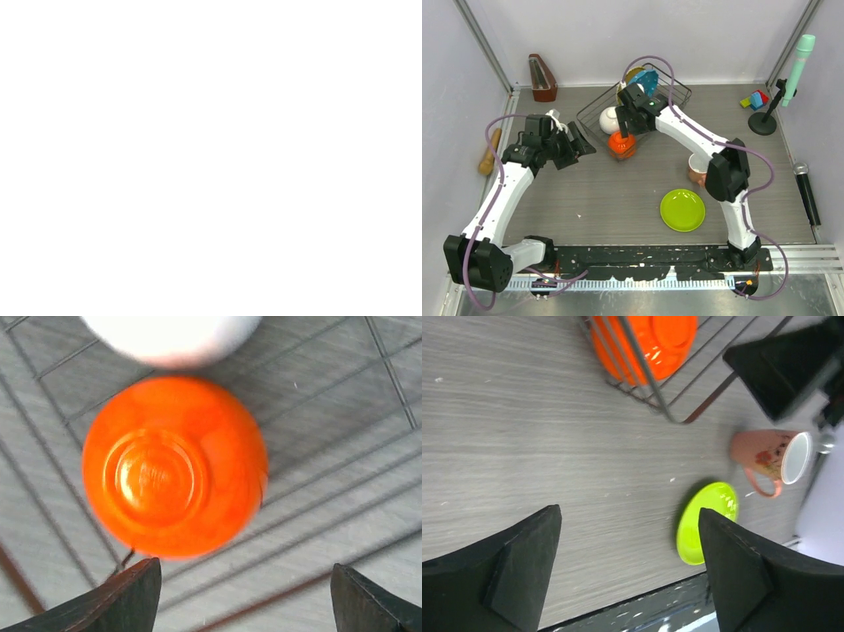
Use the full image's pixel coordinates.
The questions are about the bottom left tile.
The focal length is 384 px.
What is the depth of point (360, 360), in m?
0.245
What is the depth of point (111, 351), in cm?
24.7
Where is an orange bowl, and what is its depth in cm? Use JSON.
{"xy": [173, 468], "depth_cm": 18.0}
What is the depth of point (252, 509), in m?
0.210
